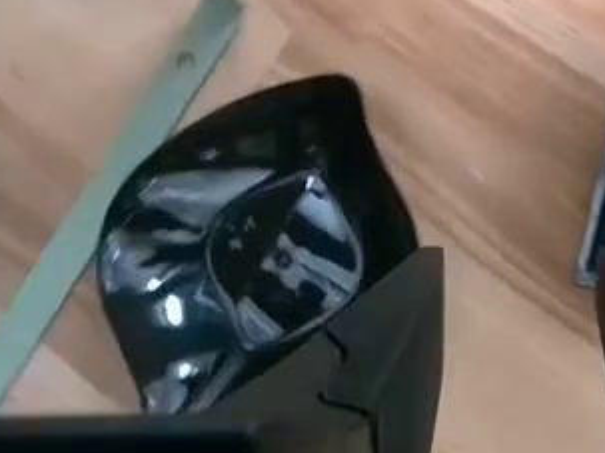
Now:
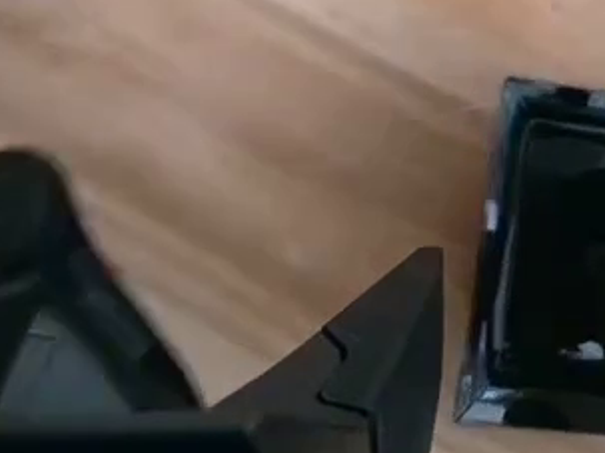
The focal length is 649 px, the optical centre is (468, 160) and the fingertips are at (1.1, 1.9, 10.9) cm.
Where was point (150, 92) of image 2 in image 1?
[404, 62]
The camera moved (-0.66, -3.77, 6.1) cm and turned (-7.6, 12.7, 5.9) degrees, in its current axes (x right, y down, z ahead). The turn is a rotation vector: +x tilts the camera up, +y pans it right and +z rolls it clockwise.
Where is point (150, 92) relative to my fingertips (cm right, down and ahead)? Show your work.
Match in image 1: (404, 62)
Lens distortion: small
Corrected for the turn = (404, 62) rotated by (7.6, -12.7, -5.9) degrees = (233, -20)
Parallax in y = -20 - 92 = -112 px
Pixels from centre = -20 - 160 = -180 px
Depth = (focal length * move down - pixels from centre * move ahead) / parallax = (649 * (-3.77) - (-180) * 6.1) / (-112) = (-2446.73 - (-1098)) / (-112) = -1348.73 / (-112) = 12.0 cm
Right of the camera = (x - centre x) * depth / focal length = (150 - 468) * 12.0 / 649 = -5.9 cm
Down from the camera = (y - centre y) * depth / focal length = (92 - 160) * 12.0 / 649 = -1.3 cm
From the fingertips = (right, down, depth) - fingertips = (-5.9, -1.3, 12.0) - (1.1, 1.9, 10.9) = (-7.0, -3.2, 1.1) cm
Between the fingers? no
